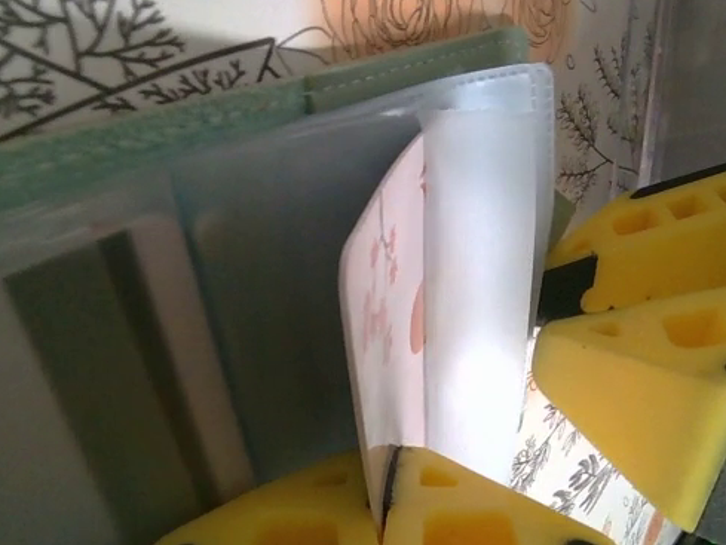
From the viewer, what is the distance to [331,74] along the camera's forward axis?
0.281 feet

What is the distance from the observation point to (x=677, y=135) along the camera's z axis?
0.17 m

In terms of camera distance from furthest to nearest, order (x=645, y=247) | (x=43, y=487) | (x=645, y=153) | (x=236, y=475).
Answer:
(x=645, y=153), (x=645, y=247), (x=236, y=475), (x=43, y=487)

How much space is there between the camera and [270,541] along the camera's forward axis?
0.229 ft

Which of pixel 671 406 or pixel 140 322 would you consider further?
pixel 671 406

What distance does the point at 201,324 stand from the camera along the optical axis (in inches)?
3.08

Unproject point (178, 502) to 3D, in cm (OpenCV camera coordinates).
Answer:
(-2.6, 3.2, 8.2)

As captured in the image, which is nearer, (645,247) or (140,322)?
(140,322)

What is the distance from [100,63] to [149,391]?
4.0 centimetres

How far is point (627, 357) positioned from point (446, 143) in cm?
4.9

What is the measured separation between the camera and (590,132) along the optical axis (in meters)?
0.15

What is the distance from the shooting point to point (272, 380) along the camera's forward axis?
0.294 ft

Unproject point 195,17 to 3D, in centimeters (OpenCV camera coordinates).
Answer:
(-2.0, -3.1, 6.9)

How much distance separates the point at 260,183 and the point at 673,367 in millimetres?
72

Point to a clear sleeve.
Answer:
(483, 251)

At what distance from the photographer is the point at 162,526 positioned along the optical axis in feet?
0.27

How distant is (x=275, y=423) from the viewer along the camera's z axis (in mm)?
92

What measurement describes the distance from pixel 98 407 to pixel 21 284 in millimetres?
18
